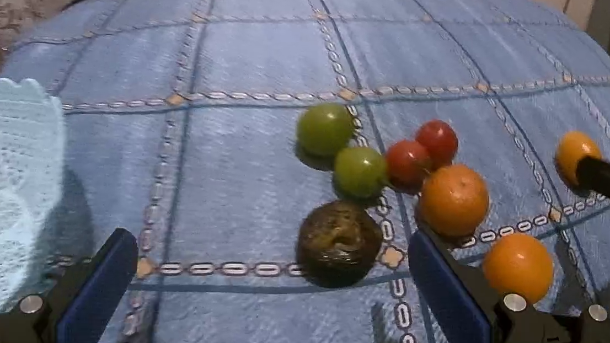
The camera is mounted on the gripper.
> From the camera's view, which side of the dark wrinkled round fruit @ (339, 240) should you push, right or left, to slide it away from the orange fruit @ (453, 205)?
Right
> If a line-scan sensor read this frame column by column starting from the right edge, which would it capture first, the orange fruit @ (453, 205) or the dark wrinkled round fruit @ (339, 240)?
The orange fruit
